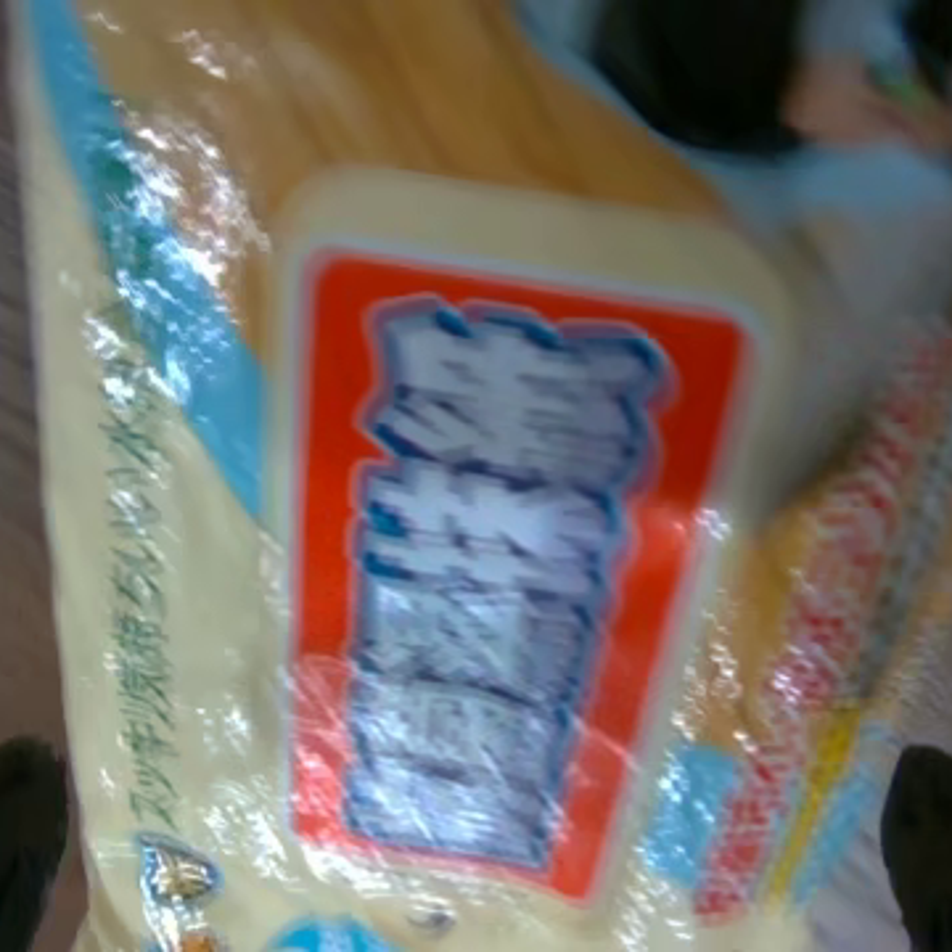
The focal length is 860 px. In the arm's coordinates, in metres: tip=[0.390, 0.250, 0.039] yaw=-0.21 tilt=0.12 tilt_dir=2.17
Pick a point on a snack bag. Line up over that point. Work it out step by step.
Snack bag: at (527, 474)
Spot straight below the gripper: (478, 723)
Error right in the picture ~ 0.006 m
Error up in the picture ~ 0.034 m
Picture right, in the arm's axes = (cos(yaw), sin(yaw)) = (cos(-0.21), sin(-0.21)) = (0.978, -0.208)
Picture up, in the arm's axes = (-sin(yaw), cos(yaw)) = (0.208, 0.978)
Move = error right * picture right + error up * picture up = 0.006 * (0.978, -0.208) + 0.034 * (0.208, 0.978) = (0.013, 0.032) m
Target = tip + move = (0.390, 0.250) + (0.013, 0.032) = (0.403, 0.282) m
Length of the move = sqrt(0.013**2 + 0.032**2) = 0.035 m
Lined up before the move (within 0.02 m)? 0.035 >= 0.02, so no
